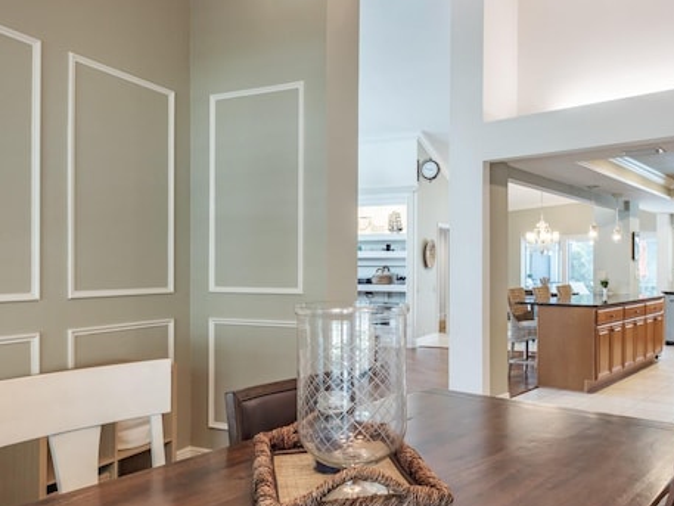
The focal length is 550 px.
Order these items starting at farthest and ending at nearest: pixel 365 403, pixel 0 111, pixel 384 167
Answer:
pixel 384 167
pixel 0 111
pixel 365 403

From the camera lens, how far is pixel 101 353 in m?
2.76

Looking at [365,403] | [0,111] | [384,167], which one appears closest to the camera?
[365,403]

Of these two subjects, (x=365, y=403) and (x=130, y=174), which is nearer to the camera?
(x=365, y=403)

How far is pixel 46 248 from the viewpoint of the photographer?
2.54m

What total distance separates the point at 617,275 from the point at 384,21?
17.6 feet

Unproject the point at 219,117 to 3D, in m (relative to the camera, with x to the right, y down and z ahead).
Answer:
(-0.67, -0.77, 3.21)

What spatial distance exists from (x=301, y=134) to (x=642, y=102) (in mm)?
2569

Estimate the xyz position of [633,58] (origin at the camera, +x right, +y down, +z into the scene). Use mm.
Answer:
(2375, -1558, 4263)

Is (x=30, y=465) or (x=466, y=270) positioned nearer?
(x=30, y=465)

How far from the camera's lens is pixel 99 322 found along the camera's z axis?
9.04 ft

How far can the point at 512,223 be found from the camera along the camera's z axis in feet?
43.5

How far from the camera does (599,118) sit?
4.02 meters

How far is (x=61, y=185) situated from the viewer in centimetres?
260

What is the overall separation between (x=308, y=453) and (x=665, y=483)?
77 cm

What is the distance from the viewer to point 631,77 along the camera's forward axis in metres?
4.26

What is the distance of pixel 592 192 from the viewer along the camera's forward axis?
691 centimetres

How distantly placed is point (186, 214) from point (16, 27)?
3.85 ft

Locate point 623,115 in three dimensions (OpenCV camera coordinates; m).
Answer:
(2.11, -1.01, 3.90)

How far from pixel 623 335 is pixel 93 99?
590cm

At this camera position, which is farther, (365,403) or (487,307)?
(487,307)

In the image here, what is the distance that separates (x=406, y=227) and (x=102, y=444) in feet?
23.4

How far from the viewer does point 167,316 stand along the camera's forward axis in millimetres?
3111
